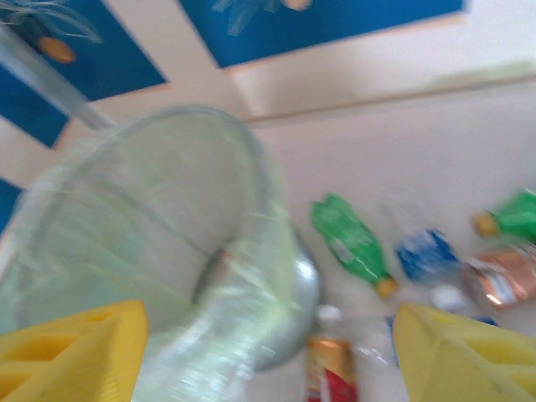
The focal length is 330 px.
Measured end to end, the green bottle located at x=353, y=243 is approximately 15.3 centimetres.
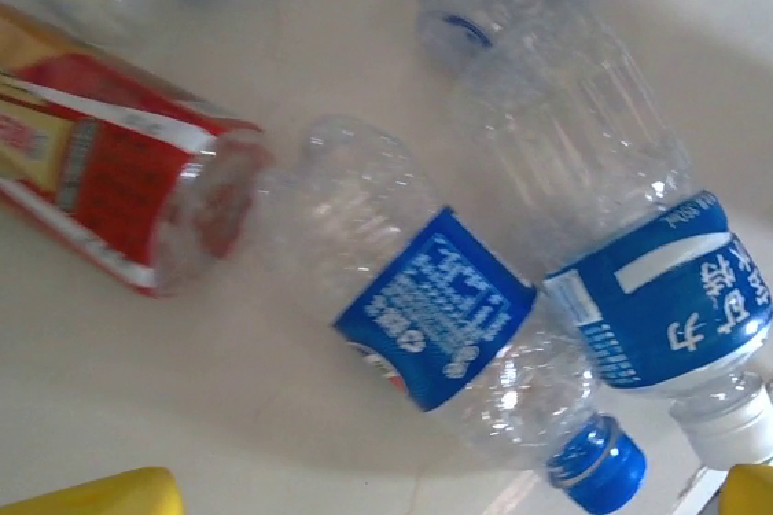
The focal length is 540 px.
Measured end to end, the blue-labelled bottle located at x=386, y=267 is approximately 15.0 centimetres.
